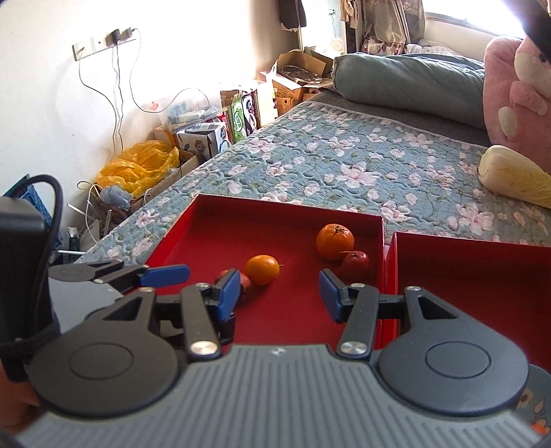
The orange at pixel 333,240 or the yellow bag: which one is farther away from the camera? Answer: the yellow bag
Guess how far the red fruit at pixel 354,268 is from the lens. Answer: 24.0 cm
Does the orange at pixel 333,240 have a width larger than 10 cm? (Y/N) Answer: N
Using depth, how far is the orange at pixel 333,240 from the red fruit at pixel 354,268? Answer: 3.8 cm
